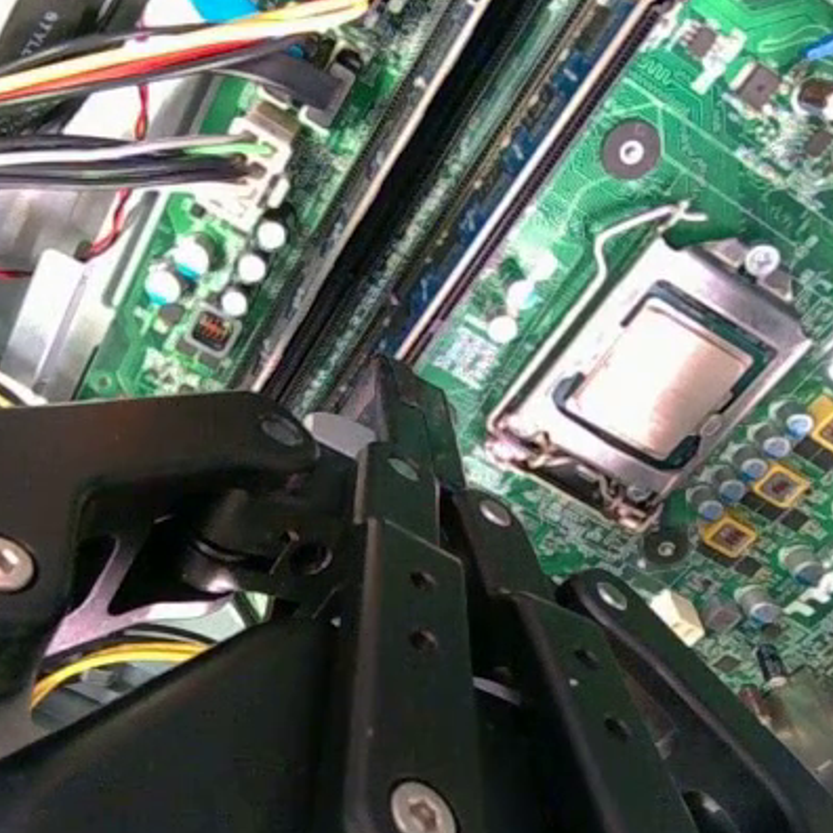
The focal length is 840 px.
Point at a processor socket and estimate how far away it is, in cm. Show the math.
Location: (655, 369)
Opposite edges: (549, 480), (742, 274)
Size in pixels = √((742 - 549)² + (480 - 274)²) = 282 px
Real size ≈ 6.5 cm
Distance = focal length × real size / size in pixels = 840 × 6.5 / 282 = 19.4 cm
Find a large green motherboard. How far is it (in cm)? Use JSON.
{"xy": [693, 278], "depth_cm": 18.0}
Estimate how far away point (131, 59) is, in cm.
12.4
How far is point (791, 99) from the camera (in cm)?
16.5
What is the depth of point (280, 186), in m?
0.161
